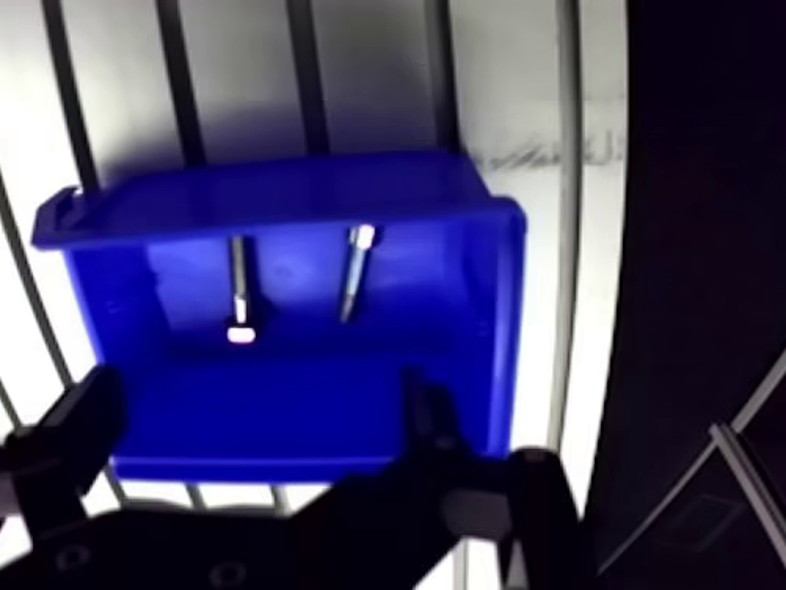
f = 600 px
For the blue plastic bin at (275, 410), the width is 11.7 centimetres.
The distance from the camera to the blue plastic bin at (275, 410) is 23.7 centimetres.
